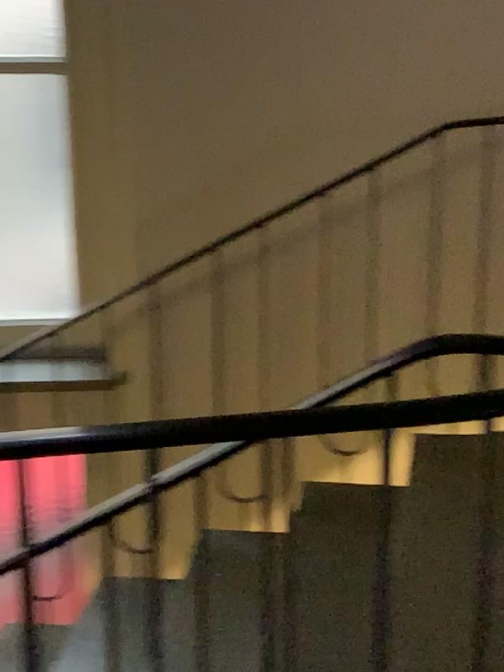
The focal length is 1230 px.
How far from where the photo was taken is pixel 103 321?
395cm

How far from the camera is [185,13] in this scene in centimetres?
357

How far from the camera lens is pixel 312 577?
3.27 meters

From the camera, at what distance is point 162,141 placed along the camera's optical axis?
12.2ft

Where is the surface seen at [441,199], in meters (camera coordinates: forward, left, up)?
(3.78, -0.59, 0.42)

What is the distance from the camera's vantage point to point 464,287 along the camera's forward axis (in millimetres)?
3847

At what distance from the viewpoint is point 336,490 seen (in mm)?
3513

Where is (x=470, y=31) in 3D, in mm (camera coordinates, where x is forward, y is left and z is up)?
(3588, -651, 907)

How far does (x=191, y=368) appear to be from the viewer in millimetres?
3923

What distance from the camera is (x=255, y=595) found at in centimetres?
330

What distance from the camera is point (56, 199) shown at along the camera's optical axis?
402 centimetres
